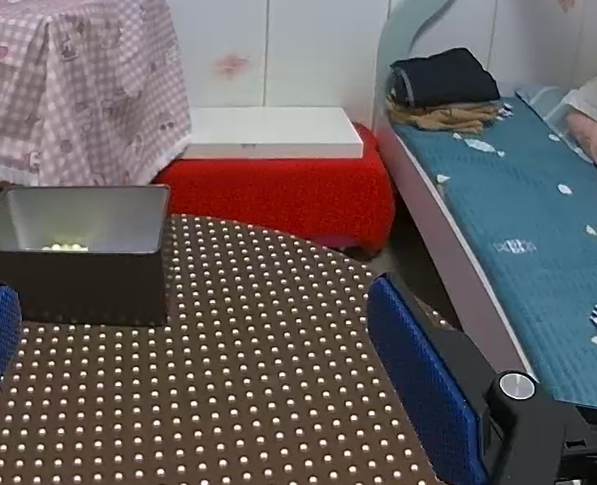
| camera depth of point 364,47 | 159 centimetres |
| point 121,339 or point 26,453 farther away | point 121,339 |
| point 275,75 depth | 161 centimetres |
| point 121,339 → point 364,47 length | 147 centimetres |
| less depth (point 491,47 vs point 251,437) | point 251,437 |
